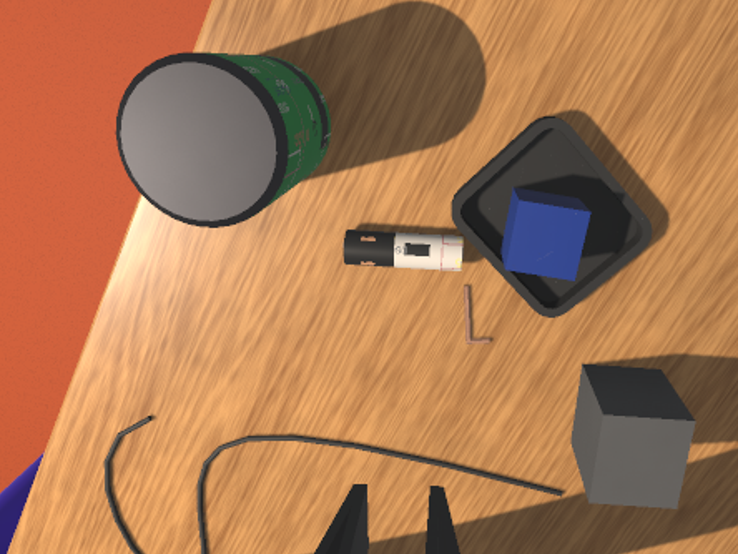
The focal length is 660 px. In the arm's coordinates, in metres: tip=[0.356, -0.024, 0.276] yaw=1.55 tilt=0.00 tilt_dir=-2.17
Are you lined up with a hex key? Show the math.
Hex key: pixel (467, 320)
Spot straight below the gripper: (437, 222)
Error right in the picture ≈ 0.020 m
Error up in the picture ≈ -0.062 m
Picture right, in the arm's axes = (cos(yaw), sin(yaw)) = (cos(1.55), sin(1.55)) = (0.021, 1.000)
Picture up, in the arm's axes = (-sin(yaw), cos(yaw)) = (-1.000, 0.021)
Move = error right * picture right + error up * picture up = 0.020 * (0.021, 1.000) + (-0.062) * (-1.000, 0.021) = (0.062, 0.019) m
New position = tip + move = (0.356, -0.024) + (0.062, 0.019) = (0.418, -0.005) m
Length of the move = sqrt(0.062^2 + 0.019^2) = 0.065 m
Lined up (within 0.02 m)? 0.065 >= 0.02, so no
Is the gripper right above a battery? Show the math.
Battery: pixel (403, 250)
Spot straight below the gripper: (437, 222)
Error right in the picture ≈ -0.020 m
Error up in the picture ≈ -0.012 m
Picture right, in the arm's axes = (cos(yaw), sin(yaw)) = (cos(1.55), sin(1.55)) = (0.021, 1.000)
Picture up, in the arm's axes = (-sin(yaw), cos(yaw)) = (-1.000, 0.021)
Move = error right * picture right + error up * picture up = -0.020 * (0.021, 1.000) + (-0.012) * (-1.000, 0.021) = (0.012, -0.020) m
New position = tip + move = (0.356, -0.024) + (0.012, -0.020) = (0.368, -0.044) m
Length of the move = sqrt(0.012^2 + (-0.020)^2) = 0.023 m
Lined up (within 0.02 m)? 0.023 >= 0.02, so no
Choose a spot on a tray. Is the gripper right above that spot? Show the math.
Tray: pixel (554, 172)
Spot straight below the gripper: (437, 222)
Error right in the picture ≈ 0.068 m
Error up in the picture ≈ 0.032 m
Picture right, in the arm's axes = (cos(yaw), sin(yaw)) = (cos(1.55), sin(1.55)) = (0.021, 1.000)
Picture up, in the arm's axes = (-sin(yaw), cos(yaw)) = (-1.000, 0.021)
Move = error right * picture right + error up * picture up = 0.068 * (0.021, 1.000) + 0.032 * (-1.000, 0.021) = (-0.031, 0.069) m
New position = tip + move = (0.356, -0.024) + (-0.031, 0.069) = (0.325, 0.045) m
Length of the move = sqrt((-0.031)^2 + 0.069^2) = 0.076 m
Lined up (within 0.02 m)? 0.076 >= 0.02, so no
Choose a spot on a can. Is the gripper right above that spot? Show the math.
Can: pixel (220, 133)
Spot straight below the gripper: (437, 222)
Error right in the picture ≈ -0.089 m
Error up in the picture ≈ 0.062 m
Picture right, in the arm's axes = (cos(yaw), sin(yaw)) = (cos(1.55), sin(1.55)) = (0.021, 1.000)
Picture up, in the arm's axes = (-sin(yaw), cos(yaw)) = (-1.000, 0.021)
Move = error right * picture right + error up * picture up = -0.089 * (0.021, 1.000) + 0.062 * (-1.000, 0.021) = (-0.064, -0.088) m
New position = tip + move = (0.356, -0.024) + (-0.064, -0.088) = (0.292, -0.112) m
Length of the move = sqrt((-0.064)^2 + (-0.088)^2) = 0.109 m
Lined up (within 0.02 m)? 0.109 >= 0.02, so no
